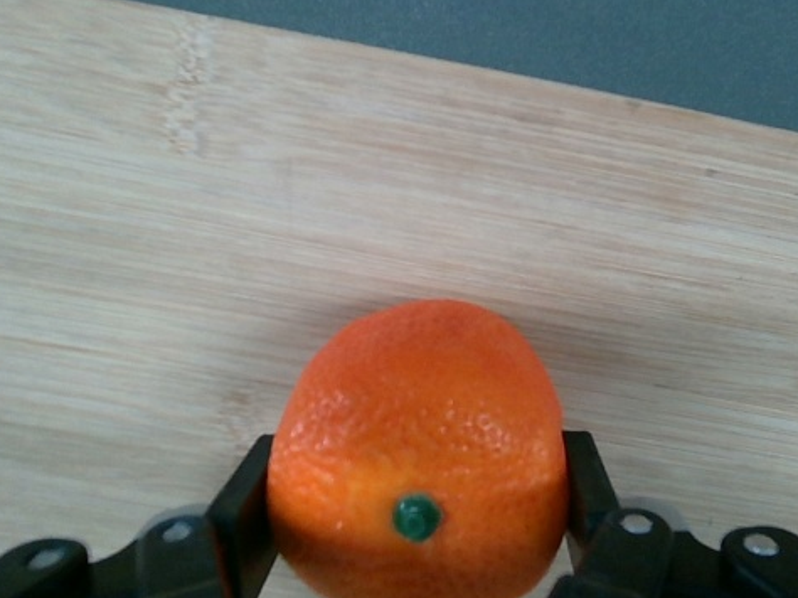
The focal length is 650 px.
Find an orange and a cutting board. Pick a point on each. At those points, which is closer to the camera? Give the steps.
Orange: at (420, 475), depth ≈ 12.1 cm
Cutting board: at (169, 194), depth ≈ 16.7 cm
Compare the depths: 12.1 < 16.7
Closer: orange
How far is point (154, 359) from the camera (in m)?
0.17
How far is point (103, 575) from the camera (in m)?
0.11
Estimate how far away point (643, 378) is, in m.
0.18
